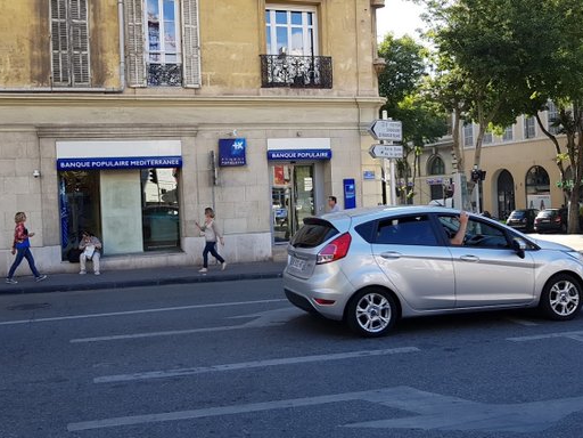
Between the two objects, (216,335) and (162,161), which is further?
(162,161)

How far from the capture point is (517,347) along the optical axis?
7005 mm

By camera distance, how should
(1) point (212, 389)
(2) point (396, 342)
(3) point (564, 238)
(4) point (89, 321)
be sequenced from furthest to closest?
(3) point (564, 238)
(4) point (89, 321)
(2) point (396, 342)
(1) point (212, 389)

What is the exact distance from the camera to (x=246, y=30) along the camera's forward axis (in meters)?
18.3

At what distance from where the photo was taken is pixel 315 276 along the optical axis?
7.63m

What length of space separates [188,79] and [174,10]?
1.94m

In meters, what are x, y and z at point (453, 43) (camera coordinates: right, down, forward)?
(5.22, -5.62, 20.77)

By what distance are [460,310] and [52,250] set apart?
12.0 meters

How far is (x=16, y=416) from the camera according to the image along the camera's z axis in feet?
16.7

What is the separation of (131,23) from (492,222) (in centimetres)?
1251

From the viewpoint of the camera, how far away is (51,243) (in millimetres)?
16666

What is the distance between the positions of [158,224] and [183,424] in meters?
13.8

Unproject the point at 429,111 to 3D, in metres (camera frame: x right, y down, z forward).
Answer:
(5.77, -4.48, 26.94)

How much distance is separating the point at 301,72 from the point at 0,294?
1008cm

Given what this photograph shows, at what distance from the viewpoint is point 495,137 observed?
46329mm

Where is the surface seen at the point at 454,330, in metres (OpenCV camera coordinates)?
(2.01, 1.37, 7.95)

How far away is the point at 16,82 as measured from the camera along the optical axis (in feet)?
54.1

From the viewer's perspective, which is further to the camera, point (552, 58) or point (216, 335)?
point (552, 58)

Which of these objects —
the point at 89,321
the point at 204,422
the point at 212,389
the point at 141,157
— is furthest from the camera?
the point at 141,157

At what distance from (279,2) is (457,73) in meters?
7.08

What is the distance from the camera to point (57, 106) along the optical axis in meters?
16.7

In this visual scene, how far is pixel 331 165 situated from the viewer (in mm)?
19016

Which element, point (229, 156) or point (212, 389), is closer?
point (212, 389)
